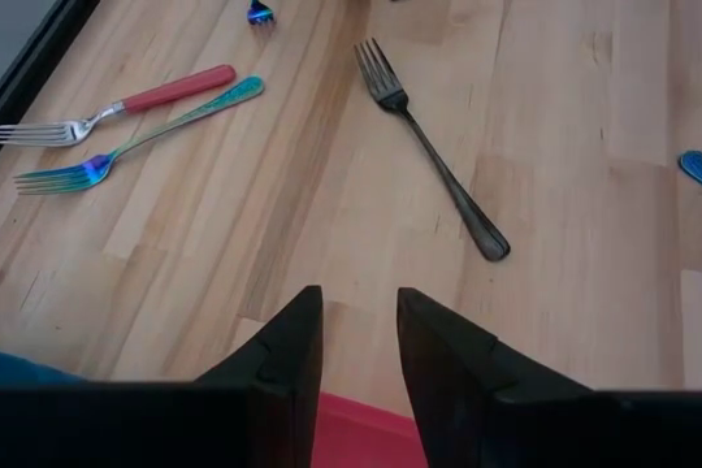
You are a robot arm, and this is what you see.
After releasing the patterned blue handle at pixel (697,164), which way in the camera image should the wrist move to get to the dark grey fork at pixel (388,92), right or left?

left

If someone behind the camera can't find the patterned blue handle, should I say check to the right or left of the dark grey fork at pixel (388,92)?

right

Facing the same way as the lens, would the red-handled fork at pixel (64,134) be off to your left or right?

left

